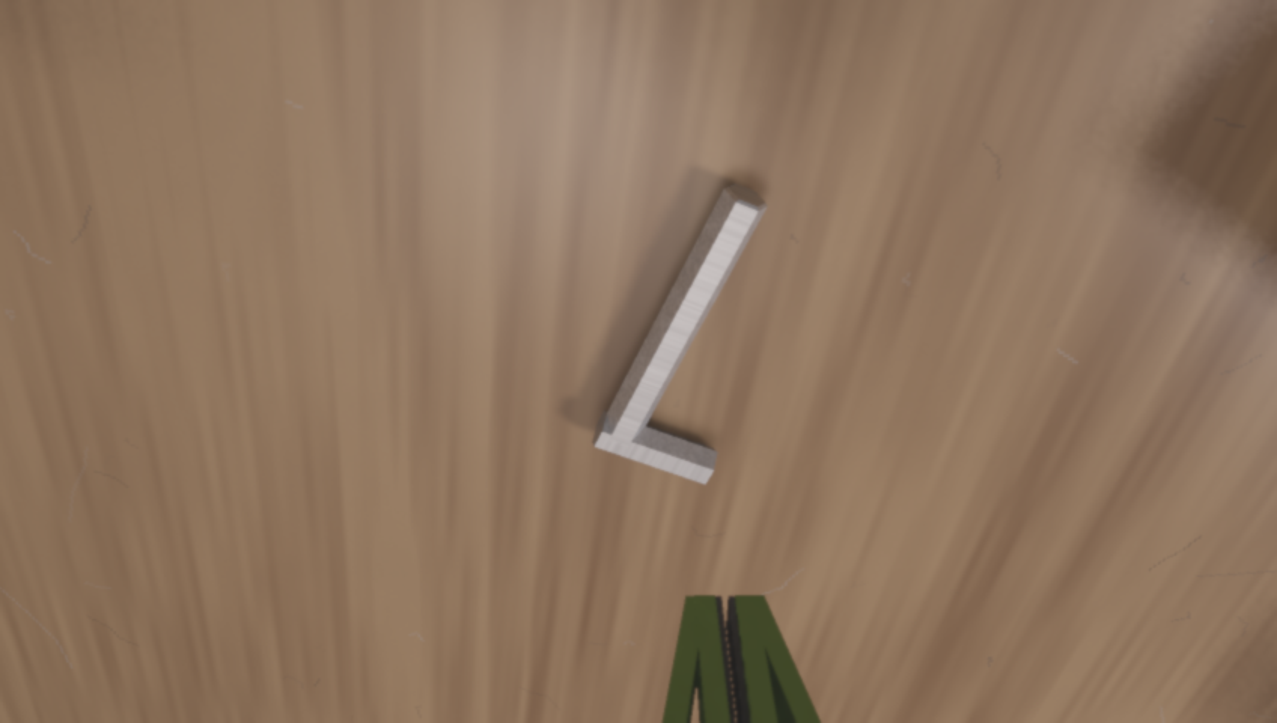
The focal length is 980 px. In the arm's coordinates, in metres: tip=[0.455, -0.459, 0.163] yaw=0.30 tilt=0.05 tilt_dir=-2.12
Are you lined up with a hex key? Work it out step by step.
Hex key: at (676, 341)
Spot straight below the gripper: (705, 266)
Gap right in the picture ≈ -0.005 m
Gap up in the picture ≈ -0.015 m
Picture right, in the arm's axes = (cos(yaw), sin(yaw)) = (cos(0.30), sin(0.30)) = (0.955, 0.296)
Picture up, in the arm's axes = (-sin(yaw), cos(yaw)) = (-0.296, 0.955)
Move = gap right * picture right + gap up * picture up = -0.005 * (0.955, 0.296) + (-0.015) * (-0.296, 0.955) = (0.000, -0.016) m
Goal = tip + move = (0.455, -0.459) + (0.000, -0.016) = (0.455, -0.475) m
Length of the move = sqrt(0.000^2 + (-0.016)^2) = 0.016 m
Lined up (within 0.02 m)? 0.016 < 0.02, so yes
